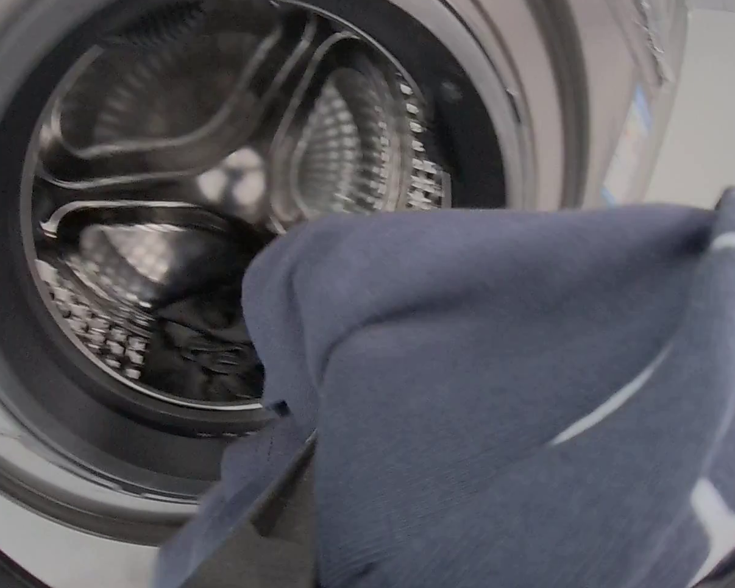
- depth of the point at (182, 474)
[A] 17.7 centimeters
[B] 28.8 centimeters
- A
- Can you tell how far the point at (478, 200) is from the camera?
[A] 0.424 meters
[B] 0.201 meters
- B
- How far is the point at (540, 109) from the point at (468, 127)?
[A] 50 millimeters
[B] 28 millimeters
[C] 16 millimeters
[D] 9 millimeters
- A
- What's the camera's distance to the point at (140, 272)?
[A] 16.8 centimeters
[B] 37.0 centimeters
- B
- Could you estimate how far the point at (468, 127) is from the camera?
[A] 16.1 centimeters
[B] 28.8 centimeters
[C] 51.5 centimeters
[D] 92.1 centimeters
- A
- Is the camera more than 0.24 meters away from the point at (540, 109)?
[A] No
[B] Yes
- A
